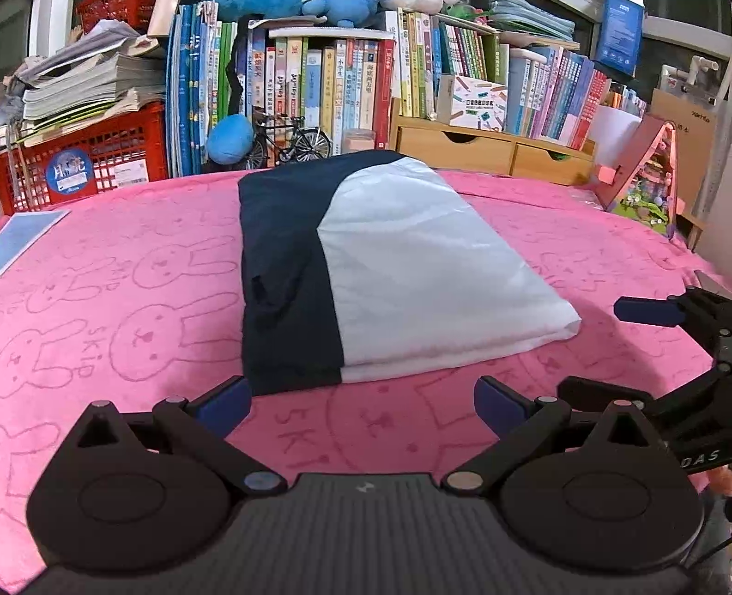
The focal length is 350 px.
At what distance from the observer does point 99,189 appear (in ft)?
1.34

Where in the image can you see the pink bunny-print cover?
[136, 282]

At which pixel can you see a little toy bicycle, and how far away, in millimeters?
(293,142), 515 millimeters

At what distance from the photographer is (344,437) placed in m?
0.17

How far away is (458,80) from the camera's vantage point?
0.49 m

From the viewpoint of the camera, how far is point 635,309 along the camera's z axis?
195mm

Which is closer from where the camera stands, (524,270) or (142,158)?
(524,270)

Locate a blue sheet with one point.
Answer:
(24, 235)

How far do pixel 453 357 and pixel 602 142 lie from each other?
0.72 metres

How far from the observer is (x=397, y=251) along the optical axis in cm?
24.9

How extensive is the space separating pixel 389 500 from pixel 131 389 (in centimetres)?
18.9

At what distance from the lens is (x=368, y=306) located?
211 mm

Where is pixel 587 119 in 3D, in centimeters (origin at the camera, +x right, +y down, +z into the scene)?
(50.7, -40.7, 59.3)

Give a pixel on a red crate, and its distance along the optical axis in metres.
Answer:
[89,168], 0.385 metres

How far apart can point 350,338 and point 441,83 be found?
545 millimetres

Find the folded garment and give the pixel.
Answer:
[412,269]

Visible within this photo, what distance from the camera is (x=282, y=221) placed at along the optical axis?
0.821 ft

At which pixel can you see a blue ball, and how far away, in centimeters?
[229,137], 43.0 centimeters

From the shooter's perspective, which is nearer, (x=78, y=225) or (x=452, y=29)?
(x=78, y=225)

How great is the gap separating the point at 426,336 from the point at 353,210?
0.423 ft

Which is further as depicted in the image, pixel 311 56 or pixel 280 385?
pixel 311 56

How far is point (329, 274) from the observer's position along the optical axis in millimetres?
222

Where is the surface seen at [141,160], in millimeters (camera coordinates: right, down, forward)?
(-338, -206, 410)
